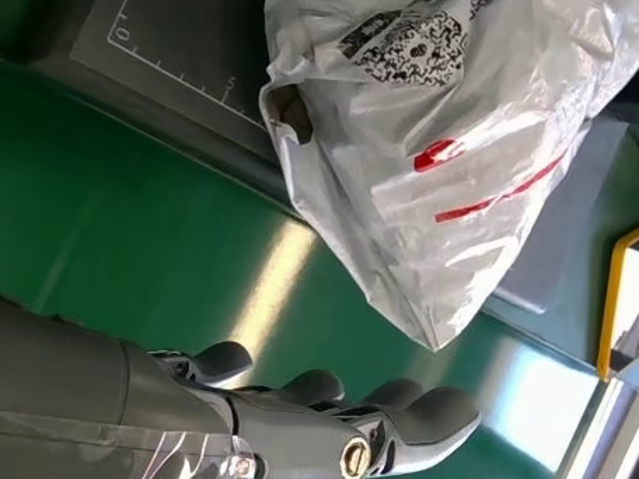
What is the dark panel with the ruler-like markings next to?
It is next to the plastic bag, which partly covers it.
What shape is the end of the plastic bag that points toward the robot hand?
It narrows to a pointed, roughly triangular corner.
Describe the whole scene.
A dark robot hand reaches in from the lower left over a shiny green surface. A crinkled silver-grey plastic bag with red marks and a black printed pattern lies across a dark panel with white scale markings. Part of a yellow-edged object shows at the right.
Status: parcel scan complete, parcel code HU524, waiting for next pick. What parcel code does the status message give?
HU524
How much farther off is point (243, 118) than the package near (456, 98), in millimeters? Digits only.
53
